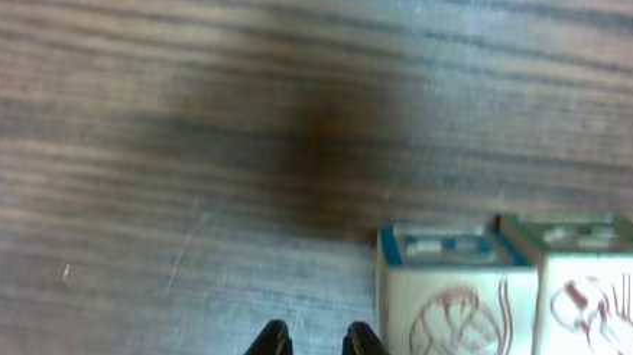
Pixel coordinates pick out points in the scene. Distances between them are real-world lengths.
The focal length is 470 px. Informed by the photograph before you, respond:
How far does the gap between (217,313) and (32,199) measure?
5.9cm

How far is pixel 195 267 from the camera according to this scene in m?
0.126

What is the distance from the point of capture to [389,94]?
11.4 centimetres

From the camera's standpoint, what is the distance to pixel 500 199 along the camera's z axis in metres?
0.117

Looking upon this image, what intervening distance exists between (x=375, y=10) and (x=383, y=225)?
0.173ft

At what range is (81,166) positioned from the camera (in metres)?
0.122

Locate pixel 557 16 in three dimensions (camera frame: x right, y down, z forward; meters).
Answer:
(0.056, -0.037, 0.108)

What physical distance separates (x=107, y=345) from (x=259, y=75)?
8.8 cm

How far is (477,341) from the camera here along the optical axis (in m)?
0.092

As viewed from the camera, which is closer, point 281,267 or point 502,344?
point 502,344

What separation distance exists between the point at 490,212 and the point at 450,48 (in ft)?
0.138

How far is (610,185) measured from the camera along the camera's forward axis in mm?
115

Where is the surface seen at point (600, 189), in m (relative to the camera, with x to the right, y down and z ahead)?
(0.070, 0.003, 0.115)

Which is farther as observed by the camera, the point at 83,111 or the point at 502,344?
the point at 83,111

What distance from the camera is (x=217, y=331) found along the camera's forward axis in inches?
5.10

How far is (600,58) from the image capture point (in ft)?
0.357

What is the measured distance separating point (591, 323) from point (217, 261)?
0.286 ft

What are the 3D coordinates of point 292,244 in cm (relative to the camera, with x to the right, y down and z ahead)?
(-0.6, 1.8, 12.3)

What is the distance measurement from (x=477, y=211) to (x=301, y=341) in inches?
2.31

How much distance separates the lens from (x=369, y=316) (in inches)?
4.95
